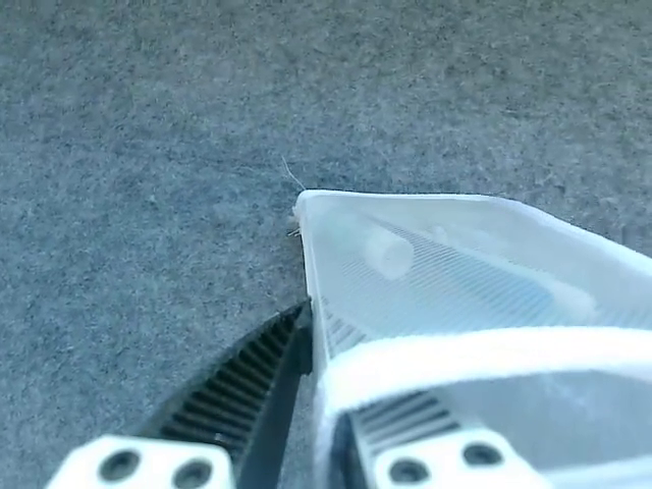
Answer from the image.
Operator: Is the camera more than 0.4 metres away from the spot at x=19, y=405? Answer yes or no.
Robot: No
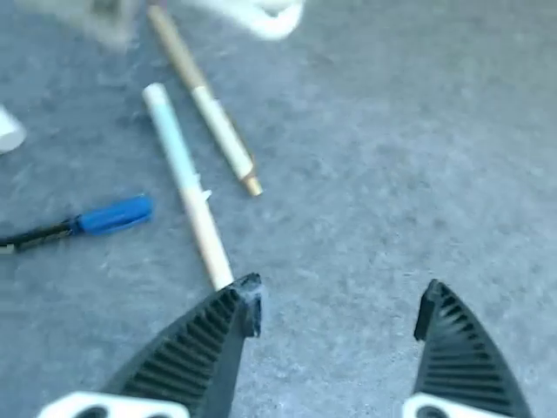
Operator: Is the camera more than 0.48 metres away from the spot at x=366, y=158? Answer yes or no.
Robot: No
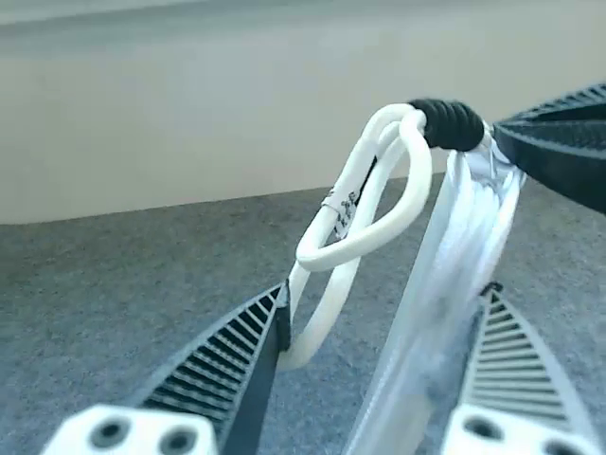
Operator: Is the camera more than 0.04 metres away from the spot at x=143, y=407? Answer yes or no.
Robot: Yes
